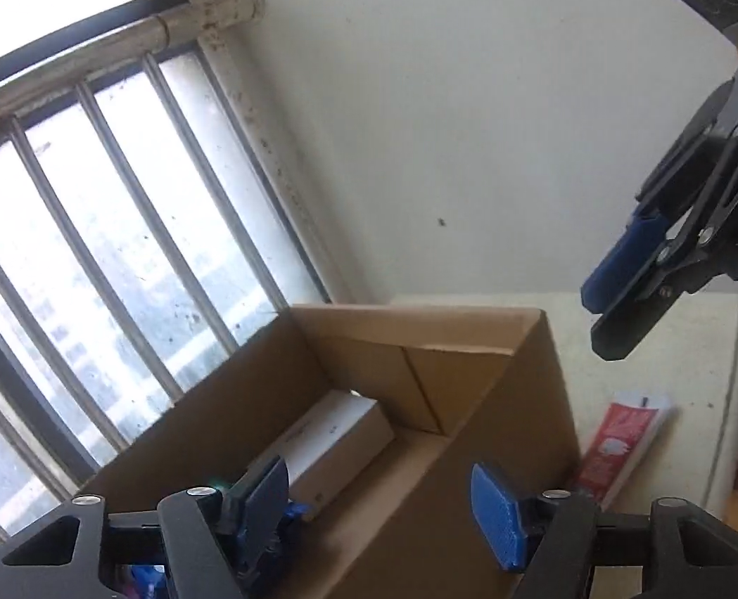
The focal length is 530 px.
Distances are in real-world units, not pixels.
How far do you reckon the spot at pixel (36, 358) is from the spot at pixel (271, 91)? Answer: 26.3 inches
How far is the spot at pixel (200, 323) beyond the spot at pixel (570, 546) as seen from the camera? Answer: 32.1 inches
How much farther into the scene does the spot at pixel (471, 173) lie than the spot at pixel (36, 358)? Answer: 6.4 inches
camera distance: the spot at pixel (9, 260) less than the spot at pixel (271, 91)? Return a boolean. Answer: true
